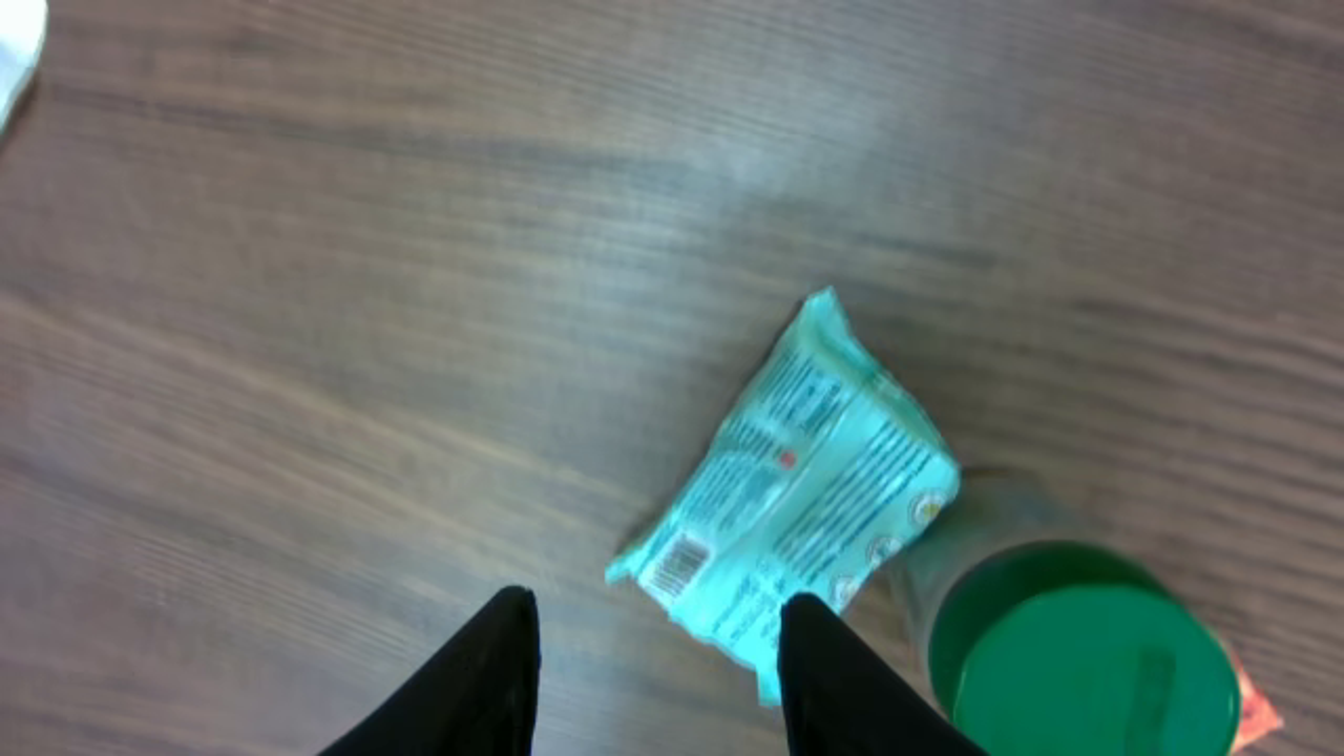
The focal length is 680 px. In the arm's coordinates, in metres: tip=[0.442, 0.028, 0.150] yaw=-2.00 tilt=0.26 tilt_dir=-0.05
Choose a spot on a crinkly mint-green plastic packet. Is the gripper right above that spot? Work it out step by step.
Crinkly mint-green plastic packet: pixel (824, 481)
Where the gripper would land: (709, 392)
Gap right in the image ≈ 0.038 m
Gap up in the image ≈ -0.021 m
Image right, in the arm's axes = (cos(yaw), sin(yaw)) = (cos(-2.00), sin(-2.00)) = (-0.416, -0.909)
Image up, in the arm's axes = (-sin(yaw), cos(yaw)) = (0.909, -0.416)
Move = gap right × image right + gap up × image up = 0.038 × (-0.416, -0.909) + (-0.021) × (0.909, -0.416) = (-0.035, -0.026) m
Goal = tip + move = (0.442, 0.028) + (-0.035, -0.026) = (0.407, 0.002) m
Length of the move = √((-0.035)² + (-0.026)²) = 0.044 m
Lined up (within 0.02 m)? 0.044 ≥ 0.02, so no
